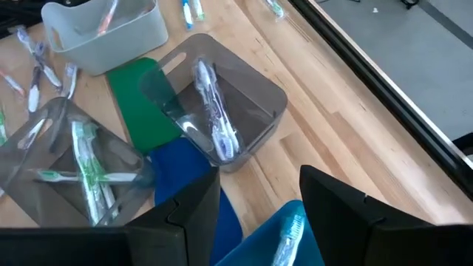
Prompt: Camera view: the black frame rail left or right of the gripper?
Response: Right.

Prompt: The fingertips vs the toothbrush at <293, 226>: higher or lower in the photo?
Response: Higher.

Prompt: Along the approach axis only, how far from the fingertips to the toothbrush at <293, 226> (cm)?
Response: About 13.4cm.

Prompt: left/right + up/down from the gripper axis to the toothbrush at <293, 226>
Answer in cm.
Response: Right 5.2cm / down 15.0cm.

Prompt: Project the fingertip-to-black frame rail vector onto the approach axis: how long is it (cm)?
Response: About 22.3cm.

